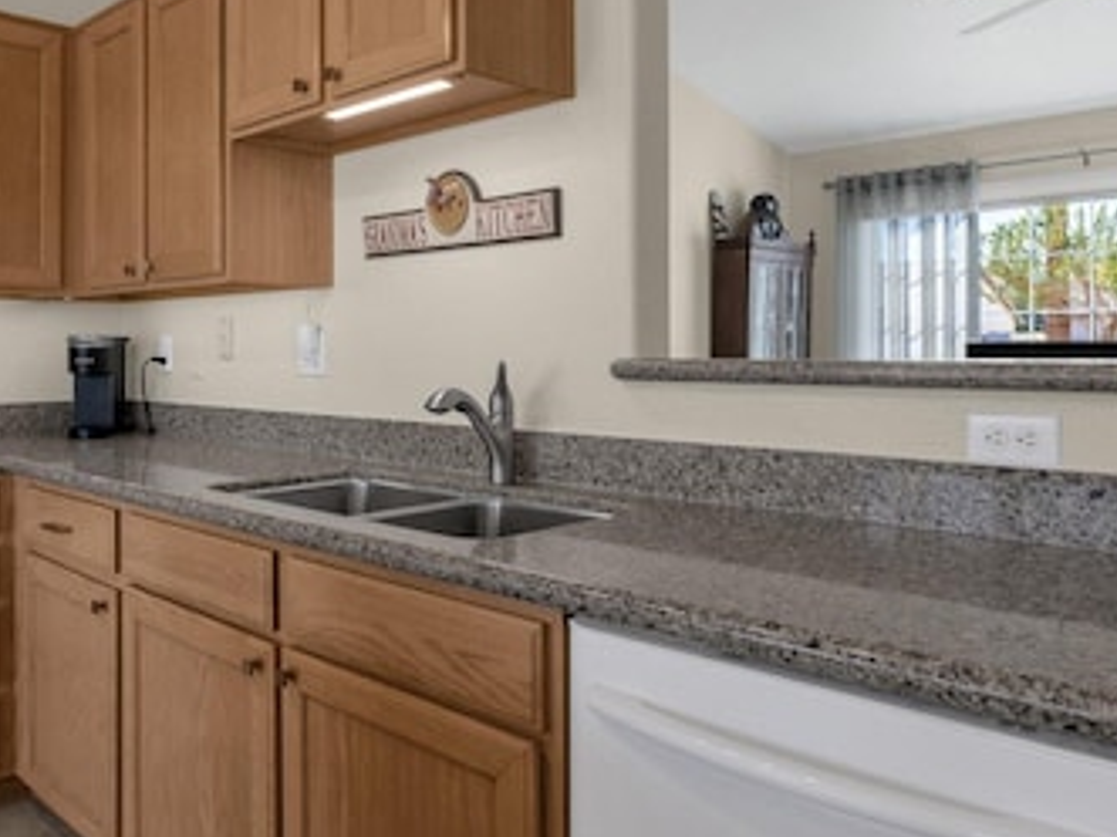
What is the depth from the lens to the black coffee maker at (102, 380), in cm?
306.2
